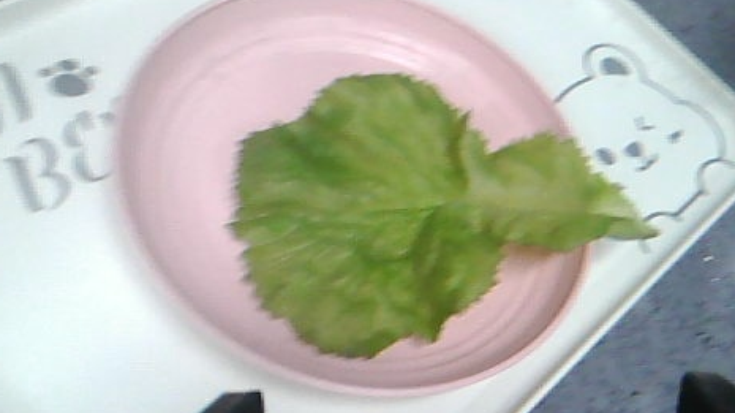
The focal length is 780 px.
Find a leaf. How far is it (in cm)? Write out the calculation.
Position in the image: (375, 208)
Edge pixels: (248, 276), (549, 132)
Size in pixels = √((549 − 248)² + (276 − 132)²) = 334 px
Physical size ≈ 14.2 cm
Depth = focal length × physical size / size in pixels = 780 × 14.2 / 334 = 33.2 cm
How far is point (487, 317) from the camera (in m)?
0.33
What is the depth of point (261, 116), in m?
0.35
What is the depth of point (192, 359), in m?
0.29
